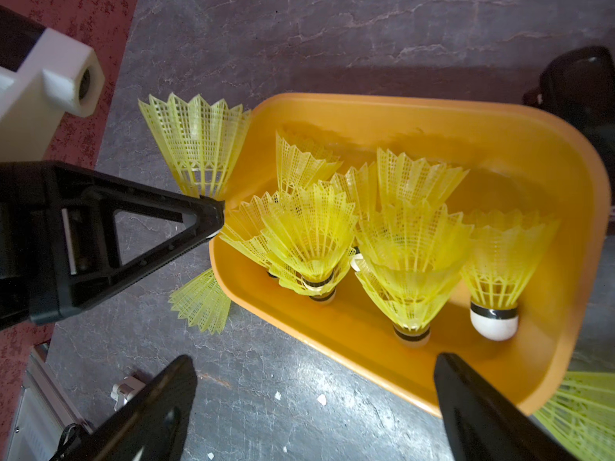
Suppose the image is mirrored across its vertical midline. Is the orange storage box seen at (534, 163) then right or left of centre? left
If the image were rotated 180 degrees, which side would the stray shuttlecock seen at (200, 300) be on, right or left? right
